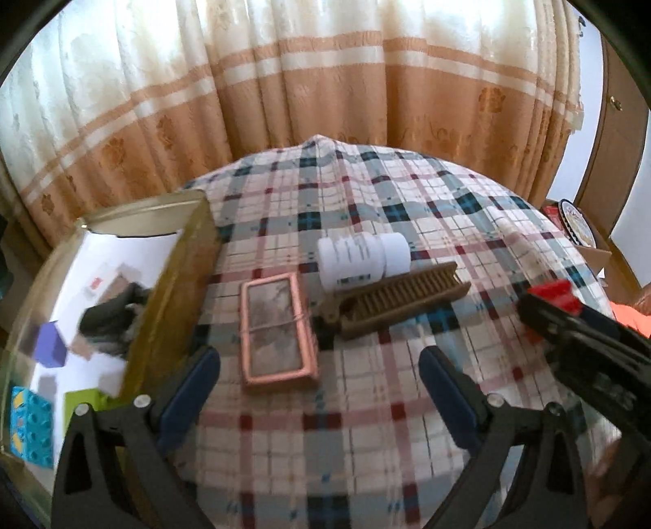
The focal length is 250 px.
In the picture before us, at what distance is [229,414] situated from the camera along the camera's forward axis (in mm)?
119

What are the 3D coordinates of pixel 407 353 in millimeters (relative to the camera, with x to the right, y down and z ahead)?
(52, 44, 133)

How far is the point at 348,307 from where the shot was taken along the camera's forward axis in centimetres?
14.3

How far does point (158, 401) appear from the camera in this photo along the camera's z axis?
63 millimetres

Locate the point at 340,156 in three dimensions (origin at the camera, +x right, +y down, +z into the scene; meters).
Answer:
(0.026, -0.144, 0.268)

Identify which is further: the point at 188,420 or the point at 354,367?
the point at 354,367

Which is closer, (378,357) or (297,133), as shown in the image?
(378,357)

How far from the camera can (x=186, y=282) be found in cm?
14.7

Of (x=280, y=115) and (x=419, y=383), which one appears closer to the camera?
(x=419, y=383)

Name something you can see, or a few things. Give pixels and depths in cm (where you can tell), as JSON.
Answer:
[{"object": "gold tin tray", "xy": [179, 280], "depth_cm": 13.6}, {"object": "green block", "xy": [84, 400]}, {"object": "blue brick", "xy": [31, 425]}, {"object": "brown comb-like bar", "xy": [401, 300], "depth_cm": 14.1}, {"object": "purple cube", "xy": [50, 345]}, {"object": "pink-framed flat box", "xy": [276, 330], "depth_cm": 13.4}]

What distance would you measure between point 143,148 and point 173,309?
59.5 centimetres

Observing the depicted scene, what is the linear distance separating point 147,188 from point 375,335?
690mm

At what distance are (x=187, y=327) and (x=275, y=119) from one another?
427mm

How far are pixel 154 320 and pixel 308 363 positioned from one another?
0.084 metres

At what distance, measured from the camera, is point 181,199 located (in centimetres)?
18.8

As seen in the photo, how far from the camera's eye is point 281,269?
7.24 inches

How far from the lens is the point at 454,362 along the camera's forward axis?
125 millimetres

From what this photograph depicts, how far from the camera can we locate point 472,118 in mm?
431
